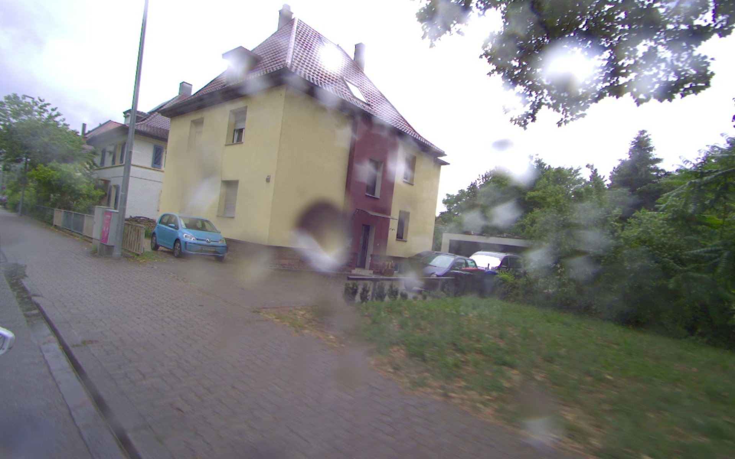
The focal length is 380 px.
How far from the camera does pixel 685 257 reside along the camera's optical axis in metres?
9.15

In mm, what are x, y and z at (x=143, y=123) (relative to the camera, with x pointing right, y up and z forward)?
(-15370, 7634, 25763)

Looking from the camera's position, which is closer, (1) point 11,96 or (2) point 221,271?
(2) point 221,271

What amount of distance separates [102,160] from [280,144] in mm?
24133

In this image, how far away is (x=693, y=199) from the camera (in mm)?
9673

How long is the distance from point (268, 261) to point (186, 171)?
8.16 metres

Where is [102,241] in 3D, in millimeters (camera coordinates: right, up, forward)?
(-7828, -56, 11070)

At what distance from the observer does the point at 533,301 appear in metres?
11.6

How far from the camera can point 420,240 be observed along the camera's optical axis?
21486 mm

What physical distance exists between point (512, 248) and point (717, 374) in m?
16.0

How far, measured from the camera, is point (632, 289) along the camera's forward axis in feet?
31.9

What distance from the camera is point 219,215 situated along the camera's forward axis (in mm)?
16490

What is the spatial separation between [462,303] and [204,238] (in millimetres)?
8913

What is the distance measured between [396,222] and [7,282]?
15101 millimetres

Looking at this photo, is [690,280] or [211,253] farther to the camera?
[211,253]

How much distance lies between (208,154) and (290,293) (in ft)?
37.3

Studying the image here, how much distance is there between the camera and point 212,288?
8.13 metres

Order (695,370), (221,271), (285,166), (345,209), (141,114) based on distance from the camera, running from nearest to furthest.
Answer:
(695,370), (221,271), (285,166), (345,209), (141,114)

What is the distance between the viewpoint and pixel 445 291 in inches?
494

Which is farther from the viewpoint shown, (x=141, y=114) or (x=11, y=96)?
(x=141, y=114)

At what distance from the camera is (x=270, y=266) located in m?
14.0

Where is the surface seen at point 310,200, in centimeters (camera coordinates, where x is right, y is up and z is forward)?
(-236, 153, 1513)

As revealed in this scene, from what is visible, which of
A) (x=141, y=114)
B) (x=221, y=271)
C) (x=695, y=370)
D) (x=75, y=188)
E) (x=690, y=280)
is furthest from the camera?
(x=141, y=114)
